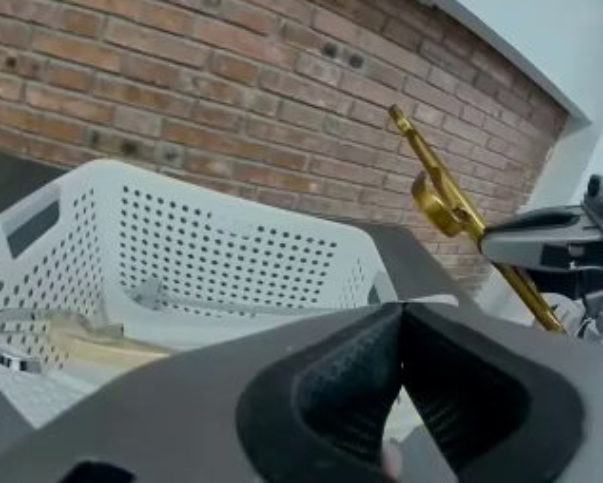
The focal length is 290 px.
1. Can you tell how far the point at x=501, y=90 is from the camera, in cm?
70.6 centimeters
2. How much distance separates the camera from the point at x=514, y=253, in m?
0.195 meters
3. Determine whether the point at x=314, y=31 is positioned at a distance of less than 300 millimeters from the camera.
no
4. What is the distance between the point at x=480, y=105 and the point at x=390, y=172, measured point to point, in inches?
15.4 inches
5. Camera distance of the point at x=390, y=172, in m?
0.817 meters
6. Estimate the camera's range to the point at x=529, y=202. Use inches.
41.3 inches
